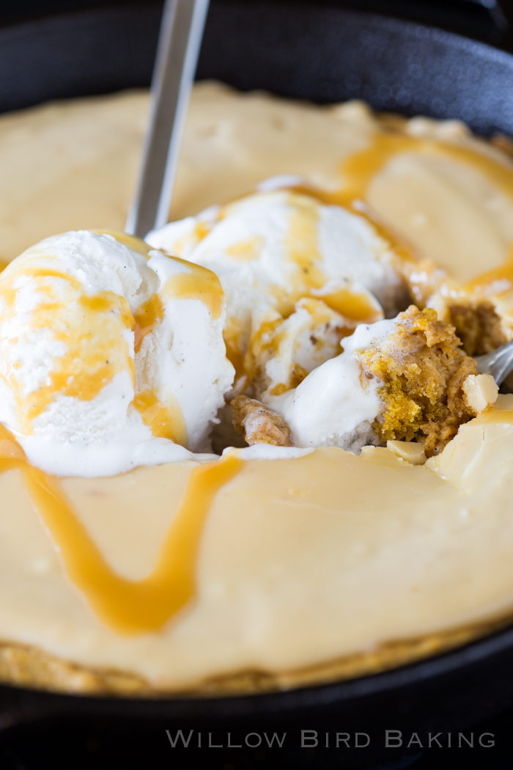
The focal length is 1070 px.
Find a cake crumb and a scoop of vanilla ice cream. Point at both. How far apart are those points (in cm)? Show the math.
Cake crumb: at (421, 380), depth ≈ 21.5 cm
Scoop of vanilla ice cream: at (288, 259), depth ≈ 23.6 cm
Offset across the image ≈ 3.8 cm
Depth offset = 23.6 - 21.5 = 2.1 cm
Distance = √(offset across the image² + depth offset²) = √(3.8² + 2.1²) = 4.3 cm
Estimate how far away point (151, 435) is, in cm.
20.9
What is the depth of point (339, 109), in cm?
30.5
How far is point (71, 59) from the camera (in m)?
0.304
